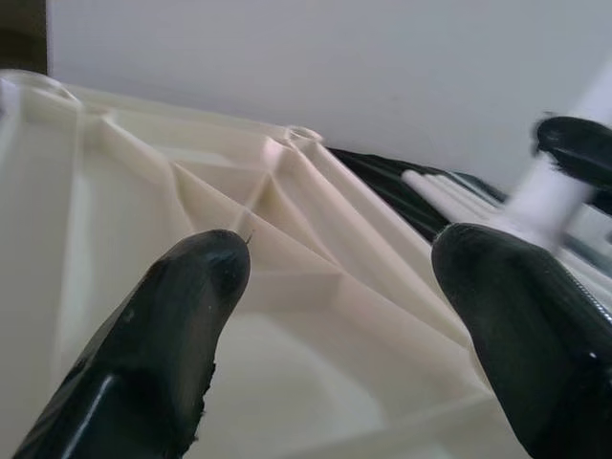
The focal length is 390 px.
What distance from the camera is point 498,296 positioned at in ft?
0.246

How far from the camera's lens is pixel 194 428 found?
2.79 inches

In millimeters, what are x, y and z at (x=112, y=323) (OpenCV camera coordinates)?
(-31, 15, 61)

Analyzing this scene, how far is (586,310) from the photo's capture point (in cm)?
6.1

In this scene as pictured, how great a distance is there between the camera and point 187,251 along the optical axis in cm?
8.0

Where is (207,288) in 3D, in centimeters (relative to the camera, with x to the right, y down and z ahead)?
(-2.0, 1.2, 7.7)

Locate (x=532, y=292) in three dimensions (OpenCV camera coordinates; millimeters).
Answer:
(38, 11, 66)

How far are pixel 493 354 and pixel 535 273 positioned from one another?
0.021 metres

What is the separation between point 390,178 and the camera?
65.2 centimetres

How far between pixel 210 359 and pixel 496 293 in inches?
2.32

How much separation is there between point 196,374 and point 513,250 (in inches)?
2.50

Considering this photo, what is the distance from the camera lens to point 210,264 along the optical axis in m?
0.080

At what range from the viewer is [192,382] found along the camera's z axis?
6.8cm

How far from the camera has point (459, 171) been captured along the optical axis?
0.856 meters

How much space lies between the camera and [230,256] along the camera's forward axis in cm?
8.8
